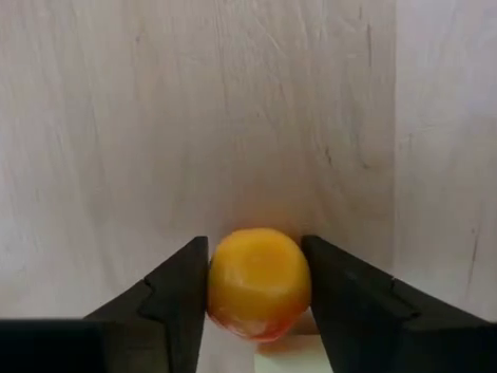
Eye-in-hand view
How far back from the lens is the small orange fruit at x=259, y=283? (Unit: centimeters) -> 8.5
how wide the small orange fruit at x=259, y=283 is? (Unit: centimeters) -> 2.7
